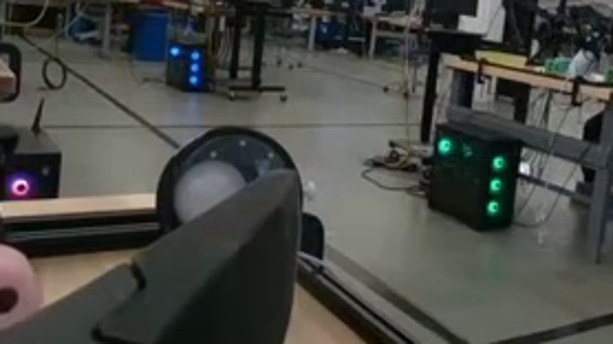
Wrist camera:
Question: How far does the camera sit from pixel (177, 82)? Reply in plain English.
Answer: Around 5.77 m.

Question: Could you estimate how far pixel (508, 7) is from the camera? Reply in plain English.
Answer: Roughly 3.78 m.

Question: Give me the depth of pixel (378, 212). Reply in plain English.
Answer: Maybe 3.79 m.

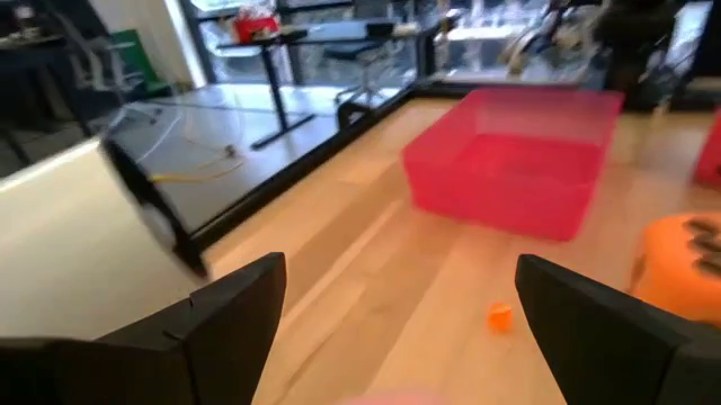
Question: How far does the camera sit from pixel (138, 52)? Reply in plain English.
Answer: Around 3.62 m.

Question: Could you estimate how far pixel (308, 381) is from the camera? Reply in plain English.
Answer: Roughly 0.24 m.

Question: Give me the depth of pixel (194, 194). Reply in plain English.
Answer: Maybe 2.30 m.

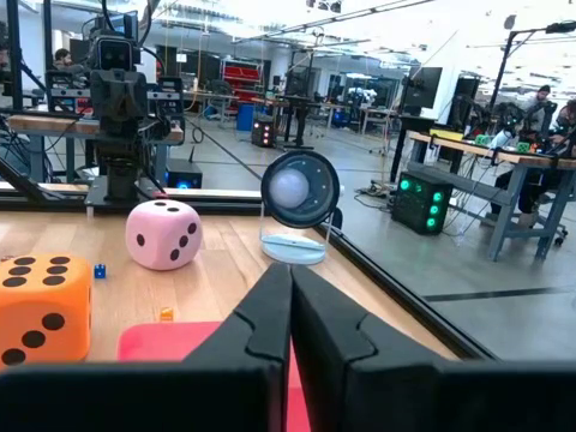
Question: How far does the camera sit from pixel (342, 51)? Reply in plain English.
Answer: Around 5.43 m.

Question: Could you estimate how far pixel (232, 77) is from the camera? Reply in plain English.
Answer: Roughly 5.30 m.

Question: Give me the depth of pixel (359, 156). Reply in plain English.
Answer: Maybe 5.33 m.

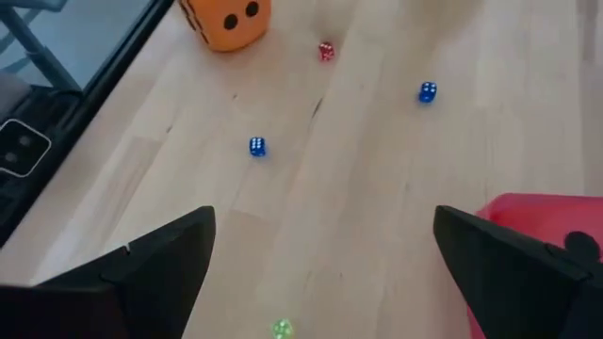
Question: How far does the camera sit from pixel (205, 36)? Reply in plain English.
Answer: Around 0.33 m.

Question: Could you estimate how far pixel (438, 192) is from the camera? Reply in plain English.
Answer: Roughly 0.26 m.

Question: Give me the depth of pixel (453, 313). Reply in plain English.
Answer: Maybe 0.22 m.

